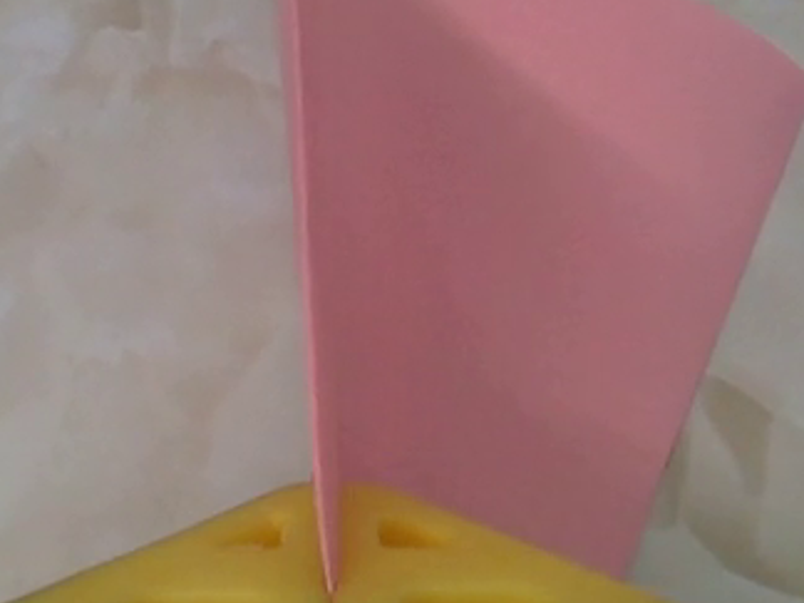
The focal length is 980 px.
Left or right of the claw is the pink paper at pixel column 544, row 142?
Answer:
right
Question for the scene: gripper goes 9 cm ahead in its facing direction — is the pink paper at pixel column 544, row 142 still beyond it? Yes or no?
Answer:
no
